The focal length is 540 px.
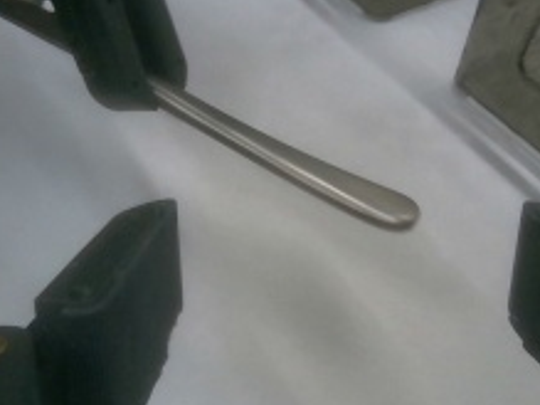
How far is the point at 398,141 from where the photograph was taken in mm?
254

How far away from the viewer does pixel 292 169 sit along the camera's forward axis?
16.5 cm

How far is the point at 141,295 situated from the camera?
0.264 feet

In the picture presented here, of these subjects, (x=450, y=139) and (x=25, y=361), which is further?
(x=450, y=139)

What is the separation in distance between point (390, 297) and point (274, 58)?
0.496 feet

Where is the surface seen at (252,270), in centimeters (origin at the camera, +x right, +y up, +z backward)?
(-0.6, -2.7, -21.2)

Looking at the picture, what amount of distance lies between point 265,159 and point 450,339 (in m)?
0.10

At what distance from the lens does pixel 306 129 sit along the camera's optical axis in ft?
0.85

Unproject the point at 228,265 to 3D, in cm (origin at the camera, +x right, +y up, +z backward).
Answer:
(-1.6, -2.5, -21.3)

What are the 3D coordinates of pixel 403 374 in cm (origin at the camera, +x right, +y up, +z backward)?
(4.7, -6.0, -18.6)

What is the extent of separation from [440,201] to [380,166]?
31 mm

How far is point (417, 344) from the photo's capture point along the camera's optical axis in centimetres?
19.3

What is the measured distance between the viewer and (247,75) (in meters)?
0.28

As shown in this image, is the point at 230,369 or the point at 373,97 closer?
the point at 230,369

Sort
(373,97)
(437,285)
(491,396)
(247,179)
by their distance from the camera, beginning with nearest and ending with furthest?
(491,396), (437,285), (247,179), (373,97)

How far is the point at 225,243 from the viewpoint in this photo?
8.64 inches

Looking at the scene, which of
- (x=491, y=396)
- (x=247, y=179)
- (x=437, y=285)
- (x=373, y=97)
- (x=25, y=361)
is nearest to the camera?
(x=25, y=361)

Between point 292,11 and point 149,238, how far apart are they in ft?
0.87

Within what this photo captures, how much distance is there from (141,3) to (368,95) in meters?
0.13

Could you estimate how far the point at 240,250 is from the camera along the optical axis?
21.7cm

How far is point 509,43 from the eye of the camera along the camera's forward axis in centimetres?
23.4

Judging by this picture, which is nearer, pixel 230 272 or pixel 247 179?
pixel 230 272

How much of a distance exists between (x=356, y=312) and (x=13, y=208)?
14.8 centimetres
